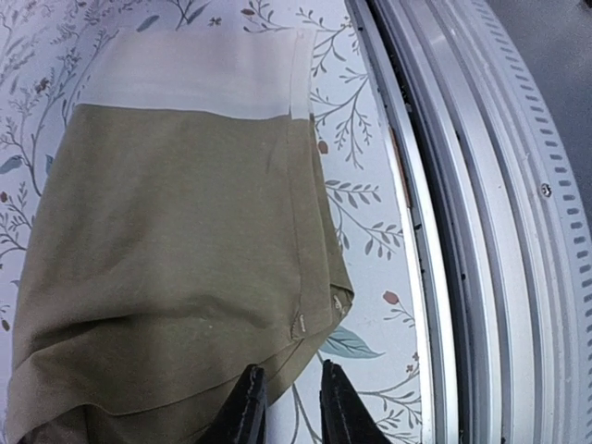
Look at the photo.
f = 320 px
In this image, is the point at (385,226) over 3 in away from the camera? Reply YES or NO.
YES

how far is the point at (523,14) from the point at (172,141) in real life
No need to be exact.
16 in

distance from camera to the point at (172,141)? No need to be exact.
6 in

Depth to the point at (175,114), please. No need to be exact.
6 in

What distance is the point at (403,49) from the camera at? No need to be exact.
8 in

How far away does the point at (523,14) sit from the point where this was shot? No need to be exact.
10 in

